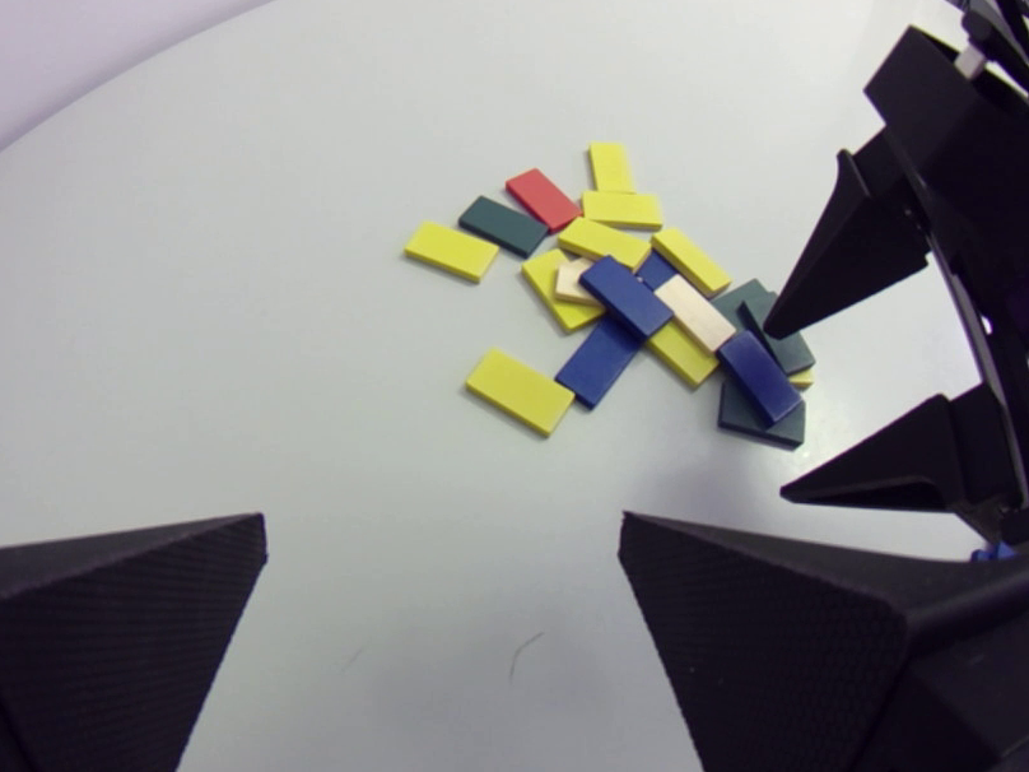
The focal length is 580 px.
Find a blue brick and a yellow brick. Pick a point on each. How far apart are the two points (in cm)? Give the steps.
Blue brick: at (613, 284), depth ≈ 24.7 cm
Yellow brick: at (534, 399), depth ≈ 23.7 cm
Offset across the image ≈ 6.3 cm
Depth offset = 24.7 - 23.7 = 1.0 cm
Distance = √(offset across the image² + depth offset²) = √(6.3² + 1.0²) = 6.4 cm
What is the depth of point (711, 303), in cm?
25.1
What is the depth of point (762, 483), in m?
0.214
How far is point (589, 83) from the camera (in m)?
0.342
